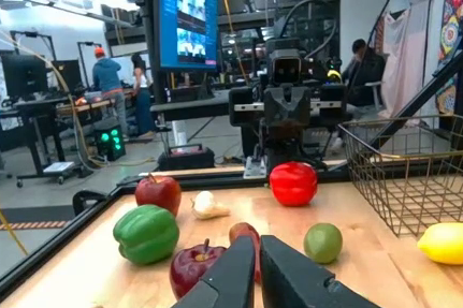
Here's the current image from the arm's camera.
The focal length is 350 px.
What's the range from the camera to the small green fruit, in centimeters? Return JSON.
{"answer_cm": 44}
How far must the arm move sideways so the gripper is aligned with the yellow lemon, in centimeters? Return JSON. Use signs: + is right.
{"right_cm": 26}
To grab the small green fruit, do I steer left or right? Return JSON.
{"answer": "right"}
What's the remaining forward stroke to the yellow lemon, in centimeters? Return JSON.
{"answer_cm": 27}
